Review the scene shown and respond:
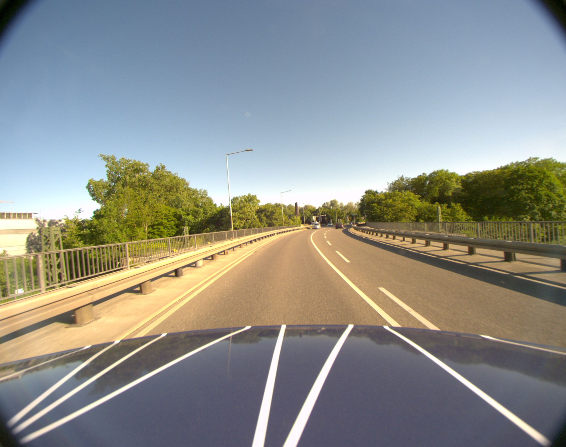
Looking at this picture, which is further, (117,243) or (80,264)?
(117,243)

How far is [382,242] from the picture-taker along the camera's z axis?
14.4 meters

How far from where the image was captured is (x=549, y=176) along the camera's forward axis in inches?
1956

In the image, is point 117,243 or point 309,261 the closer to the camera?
point 309,261

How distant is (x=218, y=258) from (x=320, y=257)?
16.0ft

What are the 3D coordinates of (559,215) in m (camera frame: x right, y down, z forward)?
(69.71, -2.57, 50.36)

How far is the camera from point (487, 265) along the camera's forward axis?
6.45 metres

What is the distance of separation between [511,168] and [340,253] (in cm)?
8383

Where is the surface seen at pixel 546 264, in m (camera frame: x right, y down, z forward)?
(7.85, 1.16, 5.94)

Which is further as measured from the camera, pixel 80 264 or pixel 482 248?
pixel 482 248

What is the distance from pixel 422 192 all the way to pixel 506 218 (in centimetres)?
2058

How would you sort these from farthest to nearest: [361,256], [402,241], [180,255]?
[402,241], [180,255], [361,256]

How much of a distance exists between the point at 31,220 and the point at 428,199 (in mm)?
134642

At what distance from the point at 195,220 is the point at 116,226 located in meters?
15.0

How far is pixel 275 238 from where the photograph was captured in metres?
21.0

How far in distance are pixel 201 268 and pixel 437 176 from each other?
77886mm

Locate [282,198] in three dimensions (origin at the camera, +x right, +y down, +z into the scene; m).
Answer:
(-0.39, -5.91, 44.05)

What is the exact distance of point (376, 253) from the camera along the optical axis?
1005 centimetres

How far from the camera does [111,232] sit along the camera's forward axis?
36.5 m

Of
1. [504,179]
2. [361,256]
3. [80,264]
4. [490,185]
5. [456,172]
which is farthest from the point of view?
[456,172]

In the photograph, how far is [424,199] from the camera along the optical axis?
6224 cm

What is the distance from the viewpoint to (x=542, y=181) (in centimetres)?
5006

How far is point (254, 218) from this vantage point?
43.5 m
